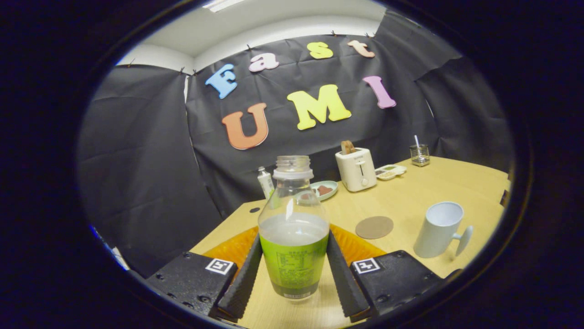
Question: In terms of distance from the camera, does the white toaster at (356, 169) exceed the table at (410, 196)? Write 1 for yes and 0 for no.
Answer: 1

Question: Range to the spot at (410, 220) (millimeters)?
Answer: 250 mm

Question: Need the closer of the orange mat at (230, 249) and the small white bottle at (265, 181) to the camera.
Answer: The orange mat

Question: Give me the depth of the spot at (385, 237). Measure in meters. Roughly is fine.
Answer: 0.24 m

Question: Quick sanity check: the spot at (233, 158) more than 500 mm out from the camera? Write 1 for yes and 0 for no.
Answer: 1

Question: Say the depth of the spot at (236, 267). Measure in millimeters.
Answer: 67 mm

